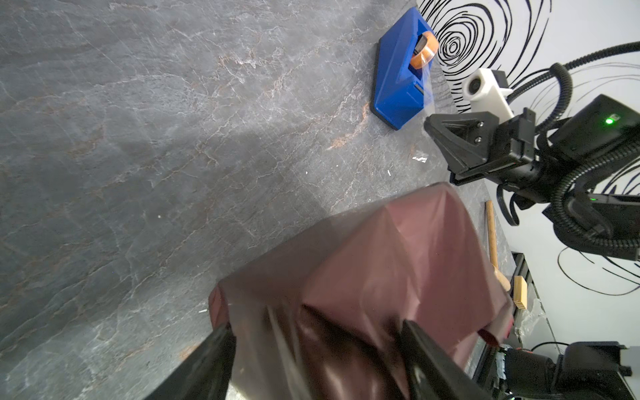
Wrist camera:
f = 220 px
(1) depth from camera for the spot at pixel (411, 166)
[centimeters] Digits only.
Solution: 36.6
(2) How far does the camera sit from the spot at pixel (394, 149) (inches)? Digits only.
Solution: 13.7
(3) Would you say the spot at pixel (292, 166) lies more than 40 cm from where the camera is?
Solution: no
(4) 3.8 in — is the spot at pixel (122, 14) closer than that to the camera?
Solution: no
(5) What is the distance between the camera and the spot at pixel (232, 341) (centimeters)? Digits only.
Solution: 9.3
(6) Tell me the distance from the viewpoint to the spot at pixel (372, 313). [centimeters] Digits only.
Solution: 8.6
